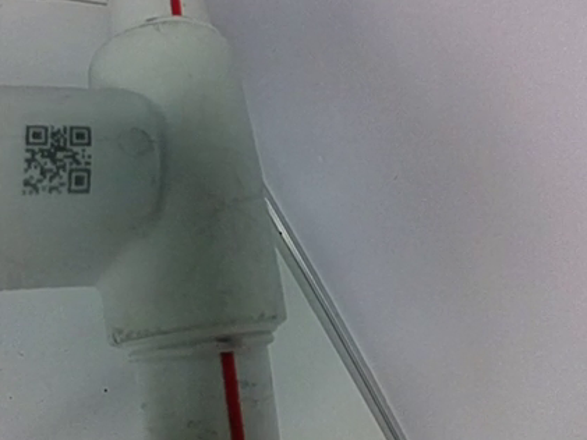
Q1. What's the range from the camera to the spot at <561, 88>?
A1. 36.8 cm

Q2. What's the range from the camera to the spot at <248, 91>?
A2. 60.4 cm

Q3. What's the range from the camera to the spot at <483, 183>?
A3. 45.3 cm

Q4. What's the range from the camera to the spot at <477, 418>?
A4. 55.9 cm

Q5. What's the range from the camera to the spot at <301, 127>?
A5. 57.3 cm

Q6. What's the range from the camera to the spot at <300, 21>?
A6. 51.2 cm

